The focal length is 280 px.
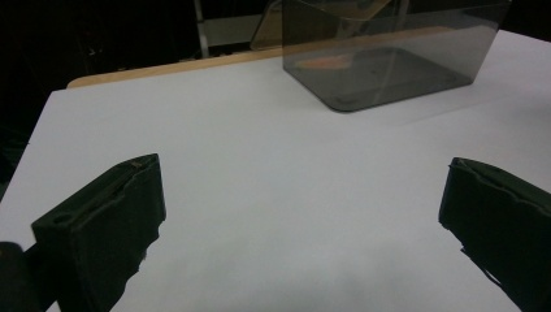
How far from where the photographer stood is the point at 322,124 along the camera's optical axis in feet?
0.976

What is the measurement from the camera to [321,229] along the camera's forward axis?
193 mm

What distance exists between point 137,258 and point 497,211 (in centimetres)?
9.3

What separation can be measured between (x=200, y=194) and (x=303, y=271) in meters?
0.099

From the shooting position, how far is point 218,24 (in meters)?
1.605

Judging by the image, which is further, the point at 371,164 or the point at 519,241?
the point at 371,164

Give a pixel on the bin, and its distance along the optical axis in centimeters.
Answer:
(390, 59), 29.1 centimeters

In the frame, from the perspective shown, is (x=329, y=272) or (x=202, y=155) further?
(x=202, y=155)

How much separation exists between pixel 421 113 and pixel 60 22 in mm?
1302

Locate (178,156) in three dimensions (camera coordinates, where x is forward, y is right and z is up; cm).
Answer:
(25.8, -8.8, -0.1)

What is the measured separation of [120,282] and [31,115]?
1463 millimetres

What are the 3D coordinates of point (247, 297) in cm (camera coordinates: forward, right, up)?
(15.8, -1.5, -8.0)

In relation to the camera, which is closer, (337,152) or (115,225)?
(115,225)

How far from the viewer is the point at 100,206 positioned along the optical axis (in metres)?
0.062

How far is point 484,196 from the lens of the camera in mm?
74

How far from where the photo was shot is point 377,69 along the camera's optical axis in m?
0.292

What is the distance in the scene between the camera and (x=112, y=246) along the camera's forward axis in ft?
0.210

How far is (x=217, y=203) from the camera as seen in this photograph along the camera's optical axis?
0.213m
